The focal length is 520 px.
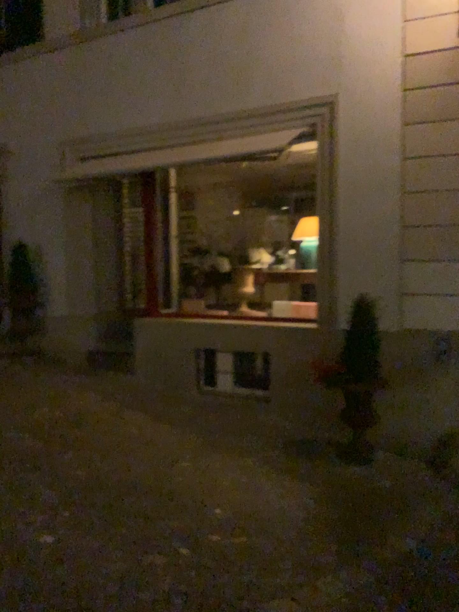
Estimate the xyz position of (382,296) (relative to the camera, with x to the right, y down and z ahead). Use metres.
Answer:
(1.42, -0.03, 4.77)

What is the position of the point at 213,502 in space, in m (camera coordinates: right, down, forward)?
(-0.11, 1.42, 3.61)

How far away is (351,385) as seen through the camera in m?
4.57

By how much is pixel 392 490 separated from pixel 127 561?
2.28m

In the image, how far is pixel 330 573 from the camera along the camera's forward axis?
2.98 meters

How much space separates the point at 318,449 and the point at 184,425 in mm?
1287

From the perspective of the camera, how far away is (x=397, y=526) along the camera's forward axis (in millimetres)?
3617

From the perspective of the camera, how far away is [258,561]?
302cm

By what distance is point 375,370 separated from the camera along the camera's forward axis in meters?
4.57

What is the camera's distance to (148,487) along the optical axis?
3725 millimetres

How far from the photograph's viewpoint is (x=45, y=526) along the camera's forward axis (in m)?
3.16

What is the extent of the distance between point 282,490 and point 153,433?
1.40m

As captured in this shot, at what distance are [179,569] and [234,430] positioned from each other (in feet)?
7.02

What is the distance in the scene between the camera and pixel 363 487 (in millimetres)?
4148

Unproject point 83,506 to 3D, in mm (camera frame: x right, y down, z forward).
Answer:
(-957, 1371, 3410)

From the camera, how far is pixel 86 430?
4.70m
